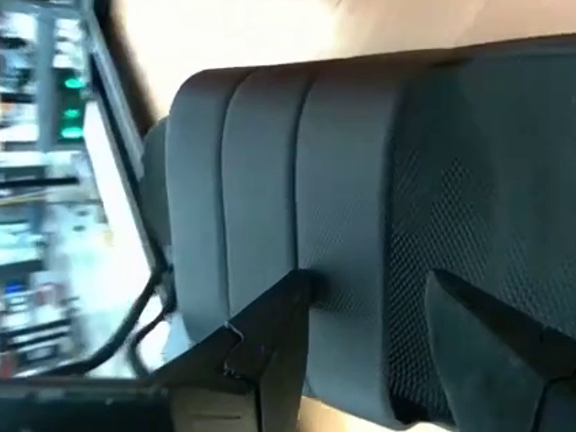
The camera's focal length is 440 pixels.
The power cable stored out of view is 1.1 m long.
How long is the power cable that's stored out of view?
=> 1.1 m
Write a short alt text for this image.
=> Close-up of dark gripper fingers beside a dark object with grooved bands and a textured section.
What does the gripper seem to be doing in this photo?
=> It seems to be reaching for or taking hold of a dark, ribbed and textured object.
So how far away from us is the spot located at <460, 207> in this picture?
=> 9.9 centimetres or so.
Check which of point <315, 316> and point <134, 63> is farther from the camera.
=> point <134, 63>
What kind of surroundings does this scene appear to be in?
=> It appears to be indoors, by a light tan surface, with a blurry, cluttered area in the background.
